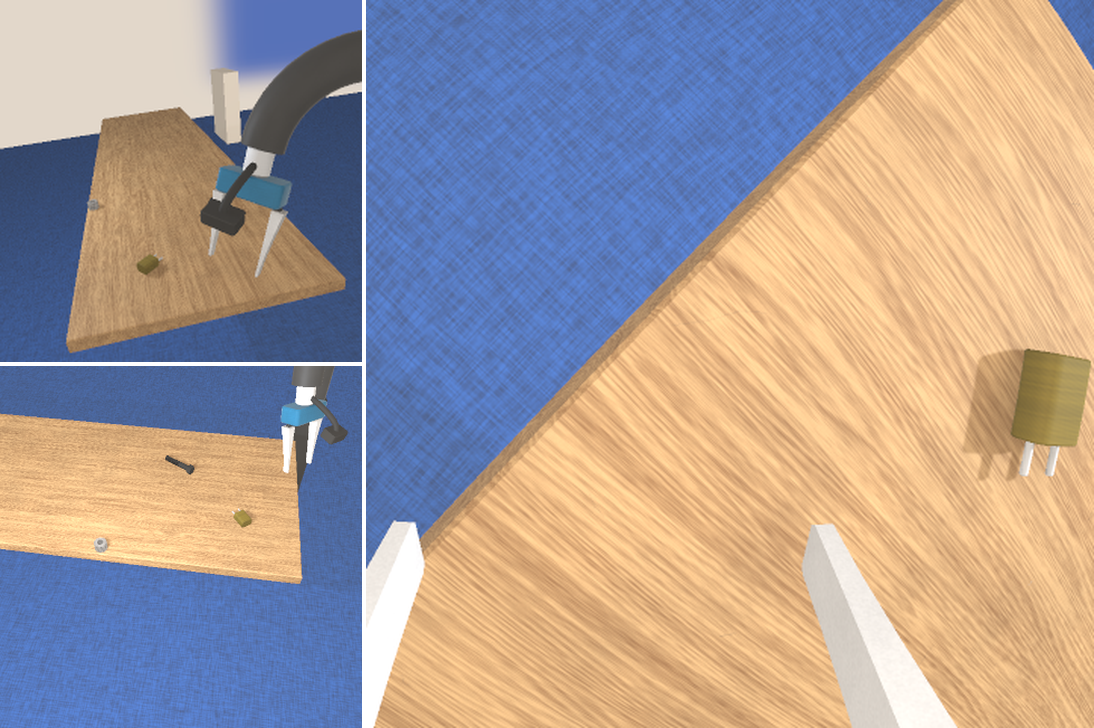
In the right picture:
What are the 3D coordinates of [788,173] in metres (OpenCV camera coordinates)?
(0.022, -0.067, 0.209)

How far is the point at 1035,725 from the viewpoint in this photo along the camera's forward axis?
12.21 inches

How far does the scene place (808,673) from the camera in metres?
0.239

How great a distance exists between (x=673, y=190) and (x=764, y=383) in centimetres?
82.9

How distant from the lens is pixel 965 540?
25.8 cm

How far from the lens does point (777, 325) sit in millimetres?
213

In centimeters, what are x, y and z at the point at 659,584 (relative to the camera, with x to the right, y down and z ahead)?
(-2.4, 8.0, 21.0)

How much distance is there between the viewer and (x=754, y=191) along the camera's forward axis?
227 mm

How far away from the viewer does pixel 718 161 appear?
1002mm

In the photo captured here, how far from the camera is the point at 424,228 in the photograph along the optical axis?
2.803 feet

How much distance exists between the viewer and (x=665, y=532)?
0.684 feet

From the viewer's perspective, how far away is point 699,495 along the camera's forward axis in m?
0.211

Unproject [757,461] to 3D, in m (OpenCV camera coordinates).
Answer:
(0.010, 0.035, 0.217)
